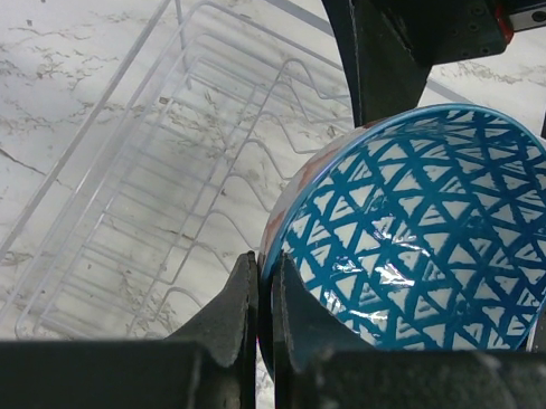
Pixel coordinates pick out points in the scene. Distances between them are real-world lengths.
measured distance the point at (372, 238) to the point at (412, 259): 20 mm
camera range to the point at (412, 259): 191 mm
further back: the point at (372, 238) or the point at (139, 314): The point at (139, 314)
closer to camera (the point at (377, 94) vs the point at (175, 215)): The point at (377, 94)
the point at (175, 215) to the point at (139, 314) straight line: 88 mm
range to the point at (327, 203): 176 mm
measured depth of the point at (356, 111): 203 mm
